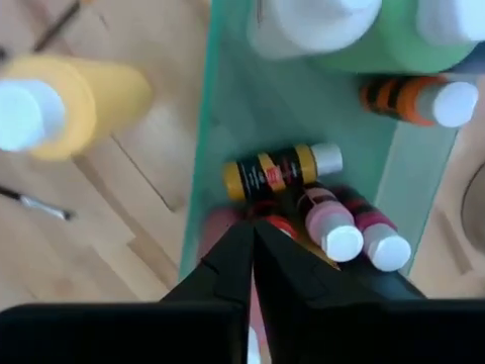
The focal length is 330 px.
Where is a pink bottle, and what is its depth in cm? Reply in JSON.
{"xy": [332, 231], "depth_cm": 21.4}
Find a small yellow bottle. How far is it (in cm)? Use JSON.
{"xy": [57, 101], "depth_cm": 14.0}
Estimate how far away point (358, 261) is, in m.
0.237
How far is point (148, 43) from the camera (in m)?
0.272
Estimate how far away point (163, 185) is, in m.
0.309
